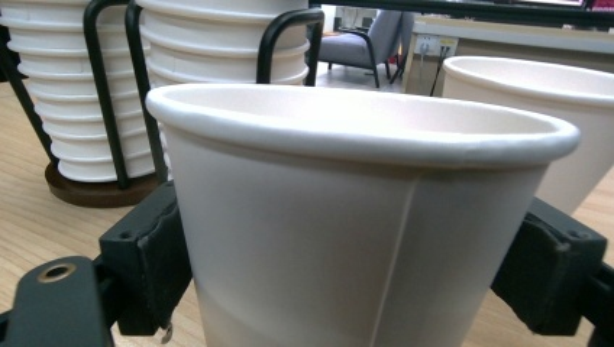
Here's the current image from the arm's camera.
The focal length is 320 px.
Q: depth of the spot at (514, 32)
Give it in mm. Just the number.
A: 1247
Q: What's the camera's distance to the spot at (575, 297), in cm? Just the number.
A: 7
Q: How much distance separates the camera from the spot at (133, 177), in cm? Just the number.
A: 22
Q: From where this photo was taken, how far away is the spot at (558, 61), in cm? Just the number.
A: 125
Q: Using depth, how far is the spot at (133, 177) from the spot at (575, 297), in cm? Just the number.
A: 24
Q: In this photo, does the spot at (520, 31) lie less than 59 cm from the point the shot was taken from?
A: no
